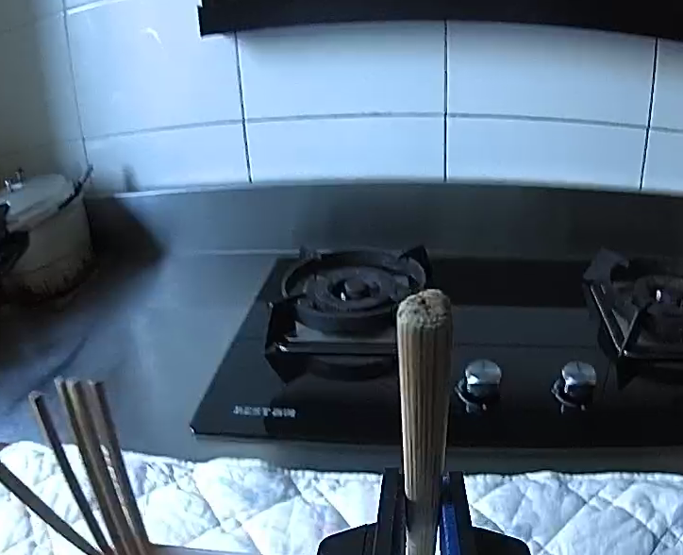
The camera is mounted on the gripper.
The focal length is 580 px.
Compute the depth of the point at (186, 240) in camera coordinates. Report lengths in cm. The camera is separated from the point at (186, 240) by 102.2 centimetres.
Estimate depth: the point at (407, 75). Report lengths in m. The distance between the lens and the point at (407, 75) is 0.861 metres.
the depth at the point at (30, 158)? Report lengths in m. The z-distance from the camera to the point at (30, 158) is 1.030 metres.
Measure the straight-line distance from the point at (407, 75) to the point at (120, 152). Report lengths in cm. In the real scene, the point at (407, 75) and the point at (120, 152) are separated by 52.7 centimetres, point to point.
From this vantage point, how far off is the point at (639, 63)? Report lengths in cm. The point at (639, 63) is at a depth of 77.5 centimetres.
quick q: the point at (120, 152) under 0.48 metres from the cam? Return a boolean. false
